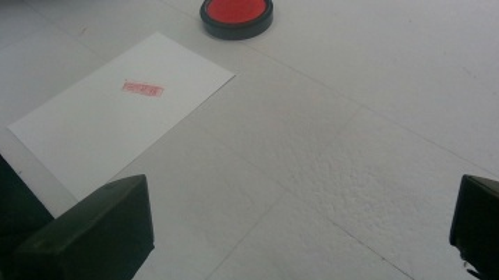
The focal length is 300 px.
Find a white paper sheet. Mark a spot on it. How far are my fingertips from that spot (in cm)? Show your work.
Where the fingertips would meet: pixel (296, 184), depth ≈ 11.2 cm
White paper sheet: pixel (87, 133), depth ≈ 22.6 cm
Ahead = object depth - fingertip depth = 22.6 - 11.2 = 11.4 cm
Right of the fingertips ≈ -14.8 cm
Down from the fingertips ≈ -3.2 cm
Straight-line distance = √(ahead² + right² + down²) = √(11.4² + (-14.8)² + (-3.2)²) = 19.0 cm
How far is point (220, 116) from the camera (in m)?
0.230
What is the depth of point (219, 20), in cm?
27.4
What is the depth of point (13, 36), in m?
0.292
